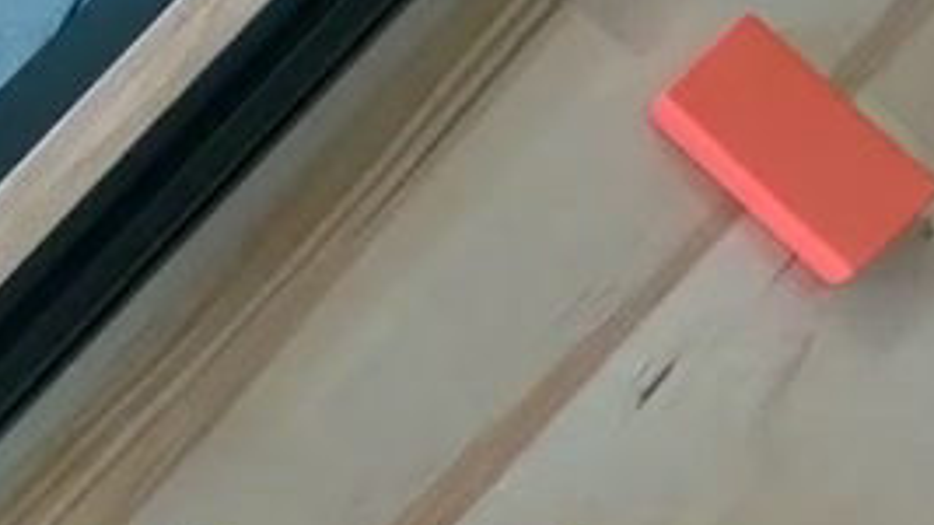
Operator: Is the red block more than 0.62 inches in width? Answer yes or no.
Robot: yes
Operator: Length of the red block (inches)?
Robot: 2.4
